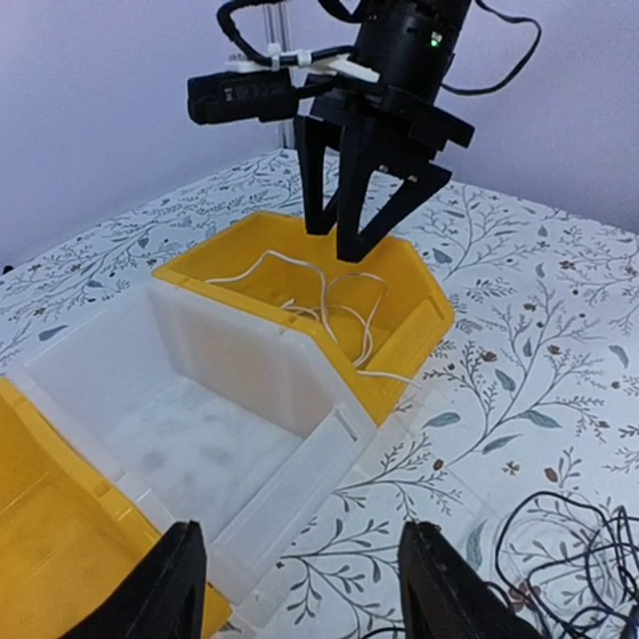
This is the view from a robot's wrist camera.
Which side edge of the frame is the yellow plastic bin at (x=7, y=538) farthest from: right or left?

right

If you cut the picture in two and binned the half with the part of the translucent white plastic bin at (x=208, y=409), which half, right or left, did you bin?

left

